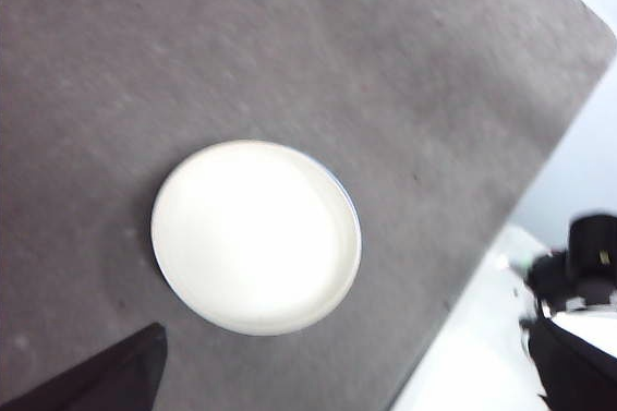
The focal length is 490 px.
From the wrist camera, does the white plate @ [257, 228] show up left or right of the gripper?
The lateral correction needed for the white plate is to the left.
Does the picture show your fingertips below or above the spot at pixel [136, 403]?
In the picture, the fingertips are above the spot at pixel [136, 403].
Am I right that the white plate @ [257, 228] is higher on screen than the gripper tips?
Yes.
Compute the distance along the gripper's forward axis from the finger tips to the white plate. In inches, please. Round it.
Looking down the gripper's axis, the fingertips are behind the white plate by 14 inches.
